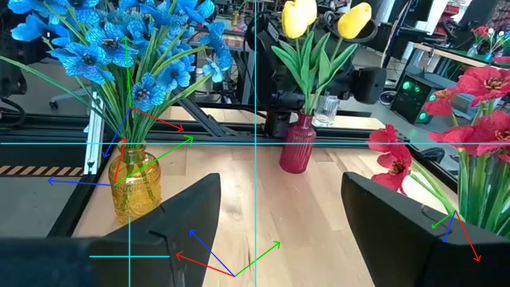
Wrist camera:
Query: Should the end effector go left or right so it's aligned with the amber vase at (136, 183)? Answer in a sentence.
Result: To grasp the amber vase at (136, 183), the jaws have to slide left.
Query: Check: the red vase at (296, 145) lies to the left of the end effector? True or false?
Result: False
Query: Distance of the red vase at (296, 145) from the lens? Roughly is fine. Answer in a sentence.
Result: Measured from the camera, the red vase at (296, 145) is 0.51 meters away.
